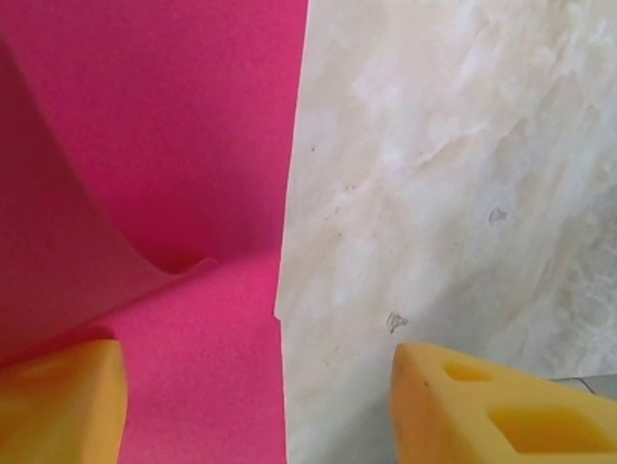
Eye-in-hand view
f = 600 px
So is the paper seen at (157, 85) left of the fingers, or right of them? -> Left for the paper seen at (157, 85).
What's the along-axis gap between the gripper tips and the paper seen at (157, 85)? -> That'd be 0.8 centimeters.
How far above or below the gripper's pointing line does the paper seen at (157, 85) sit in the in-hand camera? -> Should be 4.4 centimeters up.
